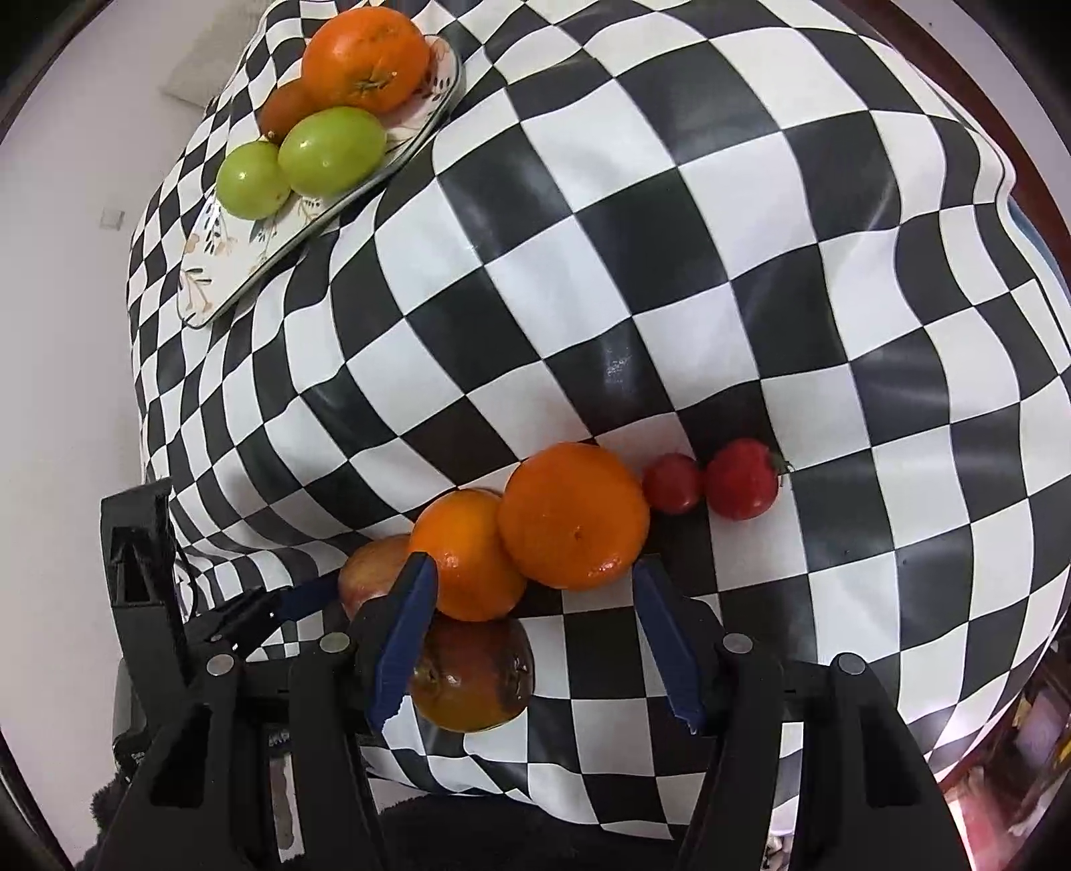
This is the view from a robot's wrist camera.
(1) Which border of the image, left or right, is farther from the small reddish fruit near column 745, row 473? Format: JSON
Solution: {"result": "left"}
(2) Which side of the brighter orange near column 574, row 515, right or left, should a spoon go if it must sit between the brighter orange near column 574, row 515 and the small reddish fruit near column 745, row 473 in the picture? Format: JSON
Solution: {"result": "right"}
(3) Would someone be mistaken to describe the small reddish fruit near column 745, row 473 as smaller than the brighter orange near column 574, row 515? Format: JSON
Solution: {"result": "no"}
